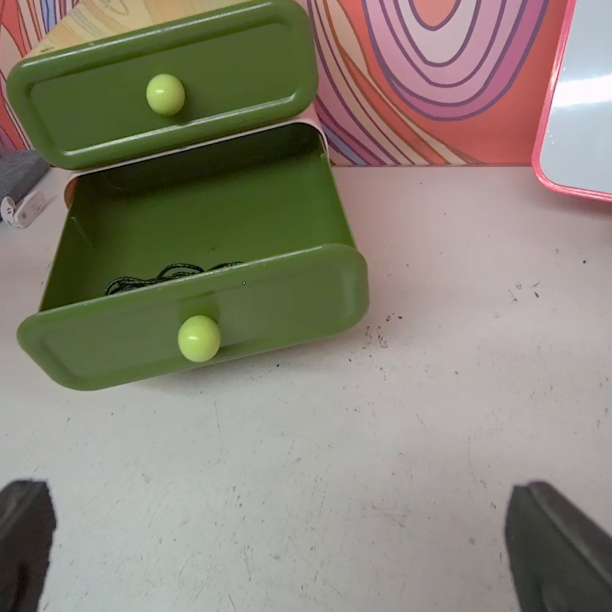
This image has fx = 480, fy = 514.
Measure the drawer @ x=237, y=53 for me, longest side. 0.204 m
